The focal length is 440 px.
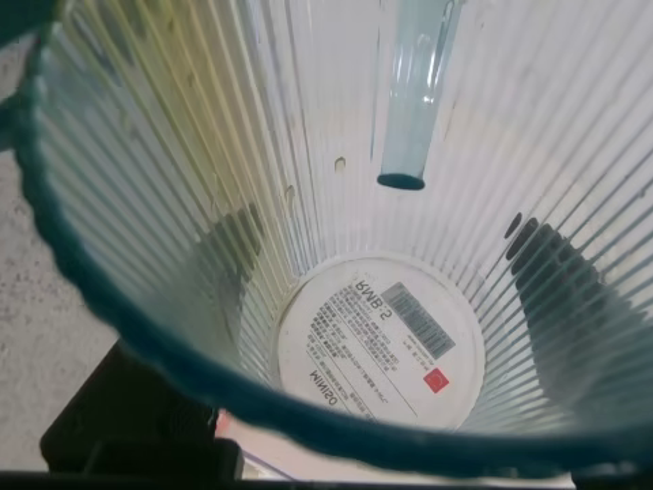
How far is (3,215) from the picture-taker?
214 mm

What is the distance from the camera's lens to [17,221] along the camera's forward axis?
0.222m

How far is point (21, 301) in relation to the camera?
252 millimetres

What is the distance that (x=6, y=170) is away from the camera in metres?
0.203

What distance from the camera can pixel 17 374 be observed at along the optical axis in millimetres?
280

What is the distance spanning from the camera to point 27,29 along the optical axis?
9.5 cm

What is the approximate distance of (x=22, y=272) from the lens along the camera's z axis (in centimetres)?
24.3

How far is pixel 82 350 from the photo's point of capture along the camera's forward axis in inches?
13.47
